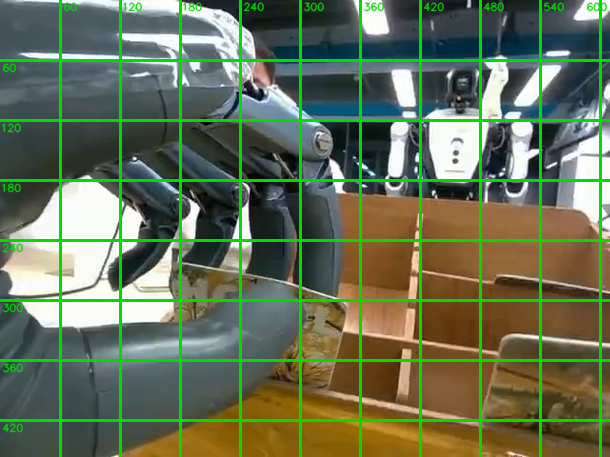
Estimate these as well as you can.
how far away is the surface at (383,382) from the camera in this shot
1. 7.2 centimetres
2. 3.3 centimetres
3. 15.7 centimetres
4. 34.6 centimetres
3
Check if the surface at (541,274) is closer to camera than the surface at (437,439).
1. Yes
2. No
2
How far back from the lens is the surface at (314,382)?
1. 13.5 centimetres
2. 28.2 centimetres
1
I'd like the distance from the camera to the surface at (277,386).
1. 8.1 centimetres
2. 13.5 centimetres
2
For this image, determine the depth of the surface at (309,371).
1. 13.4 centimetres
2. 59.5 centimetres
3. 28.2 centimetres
1
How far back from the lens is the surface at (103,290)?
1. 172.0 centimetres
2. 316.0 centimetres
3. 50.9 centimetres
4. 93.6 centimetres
3
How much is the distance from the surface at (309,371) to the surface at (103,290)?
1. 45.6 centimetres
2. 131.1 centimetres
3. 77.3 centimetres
1
